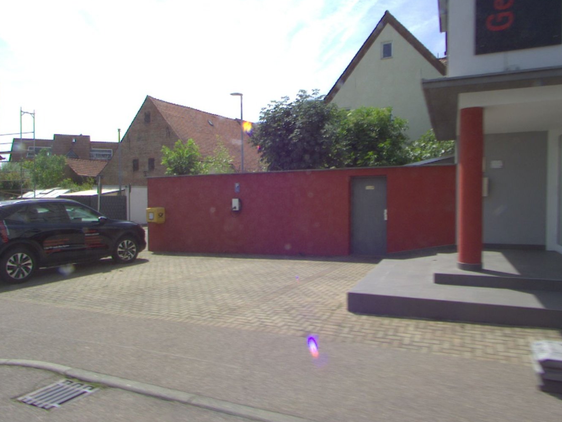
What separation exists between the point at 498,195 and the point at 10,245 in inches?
393

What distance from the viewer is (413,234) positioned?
9492 mm

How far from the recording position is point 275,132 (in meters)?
13.8

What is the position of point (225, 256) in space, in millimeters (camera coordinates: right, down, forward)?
(-1508, 1204, 11287)

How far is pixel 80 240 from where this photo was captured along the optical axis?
9355mm

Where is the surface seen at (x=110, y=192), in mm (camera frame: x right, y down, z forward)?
(-11014, -1158, 26477)

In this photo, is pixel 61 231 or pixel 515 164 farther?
pixel 61 231

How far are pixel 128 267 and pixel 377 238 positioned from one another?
20.0 ft

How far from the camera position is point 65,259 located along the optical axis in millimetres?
9070

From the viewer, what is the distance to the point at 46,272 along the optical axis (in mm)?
9538

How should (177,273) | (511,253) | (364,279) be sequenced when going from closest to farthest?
(364,279), (511,253), (177,273)

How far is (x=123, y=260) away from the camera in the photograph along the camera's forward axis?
1049cm

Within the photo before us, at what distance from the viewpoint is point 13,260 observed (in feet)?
26.9

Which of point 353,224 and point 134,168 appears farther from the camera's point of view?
point 134,168

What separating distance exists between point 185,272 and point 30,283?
3033mm

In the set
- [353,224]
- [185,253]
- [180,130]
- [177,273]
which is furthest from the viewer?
[180,130]

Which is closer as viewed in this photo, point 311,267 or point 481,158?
point 481,158

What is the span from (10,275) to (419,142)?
14198 millimetres

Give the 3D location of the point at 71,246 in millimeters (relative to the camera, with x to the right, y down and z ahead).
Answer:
(-4797, 779, 9383)

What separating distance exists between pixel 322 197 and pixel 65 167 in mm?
38525

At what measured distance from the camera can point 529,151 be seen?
325 inches

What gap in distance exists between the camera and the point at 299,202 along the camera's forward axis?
10.9 m

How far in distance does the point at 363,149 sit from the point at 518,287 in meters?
11.8
